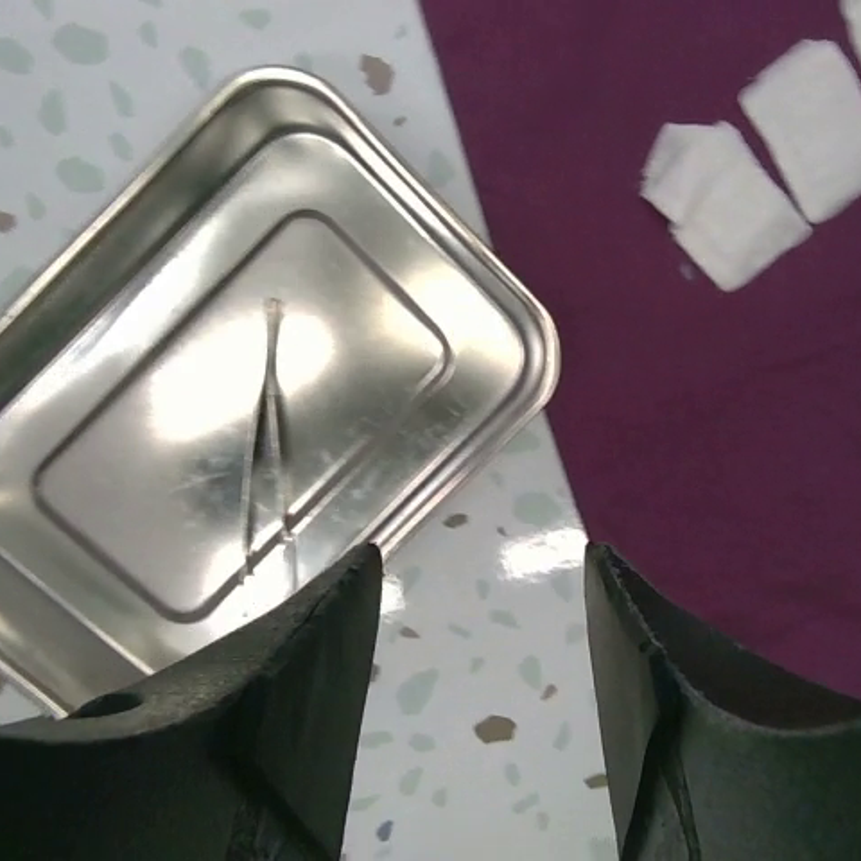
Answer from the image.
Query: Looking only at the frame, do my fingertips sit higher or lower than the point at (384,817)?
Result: higher
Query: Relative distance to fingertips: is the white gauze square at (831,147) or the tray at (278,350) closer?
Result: the tray
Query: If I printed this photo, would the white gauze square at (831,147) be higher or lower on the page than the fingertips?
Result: higher
